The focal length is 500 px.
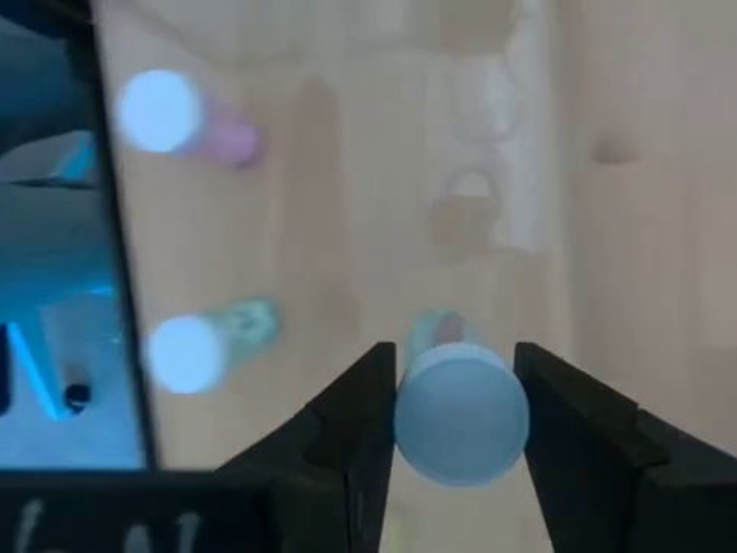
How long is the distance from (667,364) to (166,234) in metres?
0.255

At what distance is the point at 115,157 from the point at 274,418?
0.465 feet

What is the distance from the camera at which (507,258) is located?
210 mm

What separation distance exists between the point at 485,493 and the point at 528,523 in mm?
24

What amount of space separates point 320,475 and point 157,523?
0.064 feet

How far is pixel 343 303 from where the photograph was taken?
227mm

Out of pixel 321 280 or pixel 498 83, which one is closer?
pixel 498 83

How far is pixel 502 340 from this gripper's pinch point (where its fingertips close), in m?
0.114

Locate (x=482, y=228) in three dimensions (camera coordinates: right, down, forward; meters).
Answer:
(0.049, -0.021, 0.211)

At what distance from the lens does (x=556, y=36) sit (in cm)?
23.6

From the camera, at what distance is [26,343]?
41.07 inches

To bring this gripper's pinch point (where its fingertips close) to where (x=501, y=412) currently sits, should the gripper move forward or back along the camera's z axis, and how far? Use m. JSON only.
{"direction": "back", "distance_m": 0.019}

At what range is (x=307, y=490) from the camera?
0.045 m

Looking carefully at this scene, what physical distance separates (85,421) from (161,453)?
1042 mm

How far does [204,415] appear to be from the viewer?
9.62 inches

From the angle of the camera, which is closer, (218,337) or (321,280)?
(218,337)

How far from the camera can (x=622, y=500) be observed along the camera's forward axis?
6.3 centimetres

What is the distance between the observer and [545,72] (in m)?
0.199

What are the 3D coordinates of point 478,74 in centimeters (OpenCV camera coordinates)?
(4.6, -8.4, 20.3)

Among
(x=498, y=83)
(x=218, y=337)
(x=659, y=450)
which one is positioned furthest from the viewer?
(x=498, y=83)

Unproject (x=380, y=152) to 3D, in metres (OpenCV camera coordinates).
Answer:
(0.006, -0.053, 0.215)

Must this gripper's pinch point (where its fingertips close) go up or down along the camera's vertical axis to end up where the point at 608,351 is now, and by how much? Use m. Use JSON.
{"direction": "down", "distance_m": 0.021}

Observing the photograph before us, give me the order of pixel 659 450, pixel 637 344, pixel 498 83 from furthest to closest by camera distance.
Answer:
pixel 637 344, pixel 498 83, pixel 659 450

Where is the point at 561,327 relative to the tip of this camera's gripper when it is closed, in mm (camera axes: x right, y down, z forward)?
(63, 4, 102)

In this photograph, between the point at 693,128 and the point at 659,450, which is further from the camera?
the point at 693,128

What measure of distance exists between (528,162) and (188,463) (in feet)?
0.689

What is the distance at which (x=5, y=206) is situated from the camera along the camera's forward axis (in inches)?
22.03
